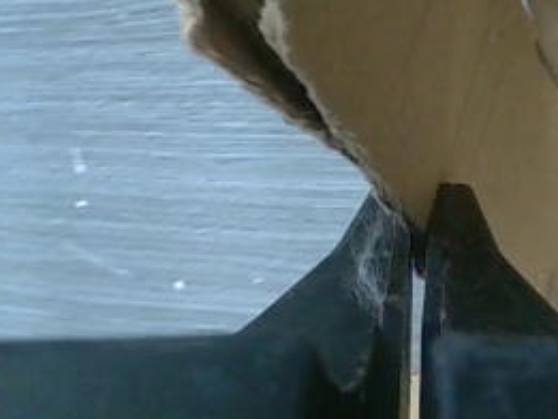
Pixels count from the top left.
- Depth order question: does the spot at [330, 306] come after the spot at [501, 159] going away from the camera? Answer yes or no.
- no
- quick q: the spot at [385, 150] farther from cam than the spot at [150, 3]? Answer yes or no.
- no
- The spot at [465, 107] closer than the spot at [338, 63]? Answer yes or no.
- no
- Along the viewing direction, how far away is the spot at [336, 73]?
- 9.9 cm
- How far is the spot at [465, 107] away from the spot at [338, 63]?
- 5.0 cm
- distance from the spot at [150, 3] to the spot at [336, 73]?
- 24.1 cm
